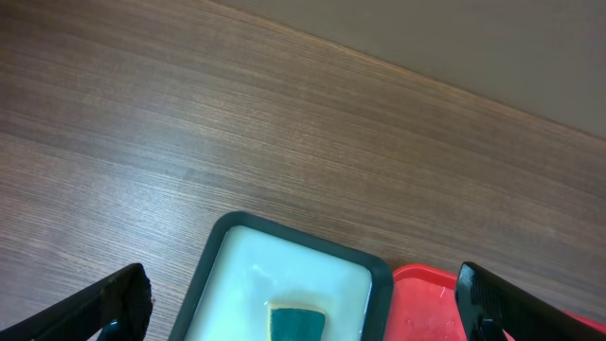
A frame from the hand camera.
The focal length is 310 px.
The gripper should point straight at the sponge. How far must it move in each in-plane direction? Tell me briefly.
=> I'd say 5 mm left and 182 mm down.
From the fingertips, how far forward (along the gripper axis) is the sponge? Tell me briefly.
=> The sponge is 125 mm ahead.
